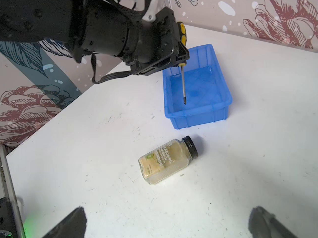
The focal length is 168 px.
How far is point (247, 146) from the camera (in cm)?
31.9
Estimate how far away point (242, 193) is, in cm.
27.7
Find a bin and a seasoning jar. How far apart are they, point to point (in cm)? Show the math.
Bin: at (200, 117), depth: about 34.8 cm
Seasoning jar: at (167, 162), depth: about 29.7 cm
Difference across the image: about 10.0 cm
Depth difference = 34.8 - 29.7 = 5.1 cm
Distance = sqrt(difference across the image^2 + depth difference^2) = sqrt(10.0^2 + 5.1^2) = 11.2 cm
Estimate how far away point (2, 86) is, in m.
0.47
